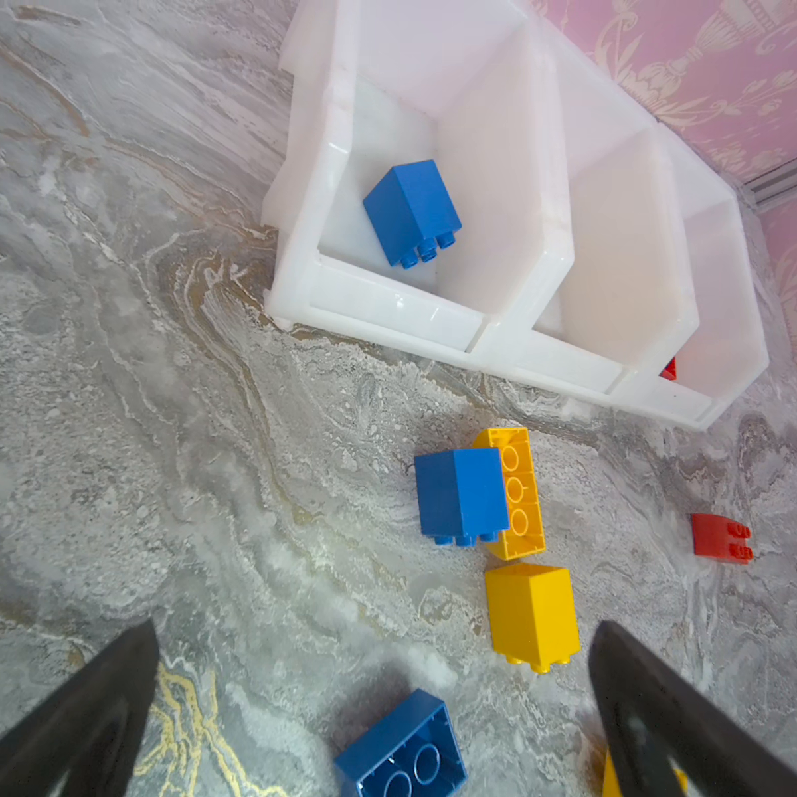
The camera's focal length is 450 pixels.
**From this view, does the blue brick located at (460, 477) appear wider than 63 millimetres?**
nope

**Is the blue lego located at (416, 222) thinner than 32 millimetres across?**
nope

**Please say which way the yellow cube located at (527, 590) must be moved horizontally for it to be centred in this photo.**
left

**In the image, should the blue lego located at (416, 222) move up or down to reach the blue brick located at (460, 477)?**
down

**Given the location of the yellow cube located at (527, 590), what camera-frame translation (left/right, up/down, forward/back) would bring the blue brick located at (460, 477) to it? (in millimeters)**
right: 36 millimetres, down: 56 millimetres, forward: 11 millimetres

